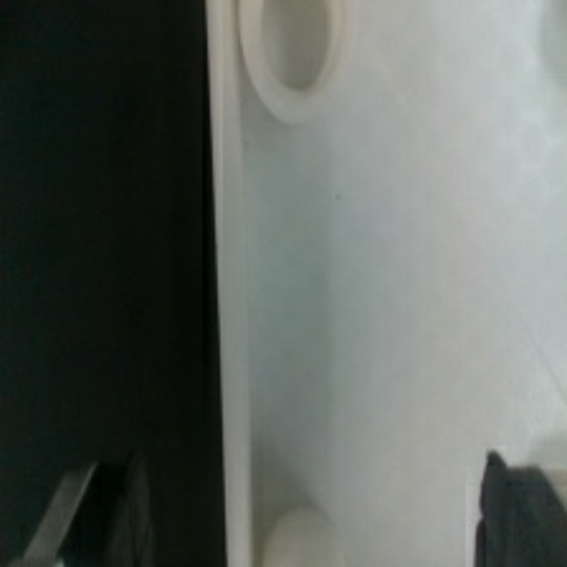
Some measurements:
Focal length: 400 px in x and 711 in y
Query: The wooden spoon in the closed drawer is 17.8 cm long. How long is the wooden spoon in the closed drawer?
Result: 17.8 cm
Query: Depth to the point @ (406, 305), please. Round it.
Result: The camera is 15 cm from the point @ (406, 305).
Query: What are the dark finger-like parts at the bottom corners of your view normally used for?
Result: Gripping and holding objects
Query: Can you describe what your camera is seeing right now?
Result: A blurry close view of a pale, whitish surface with a white ring at the top and a rounded white object at the bottom, beside a large dark area on the left, with dark gripper parts at the lower corners.
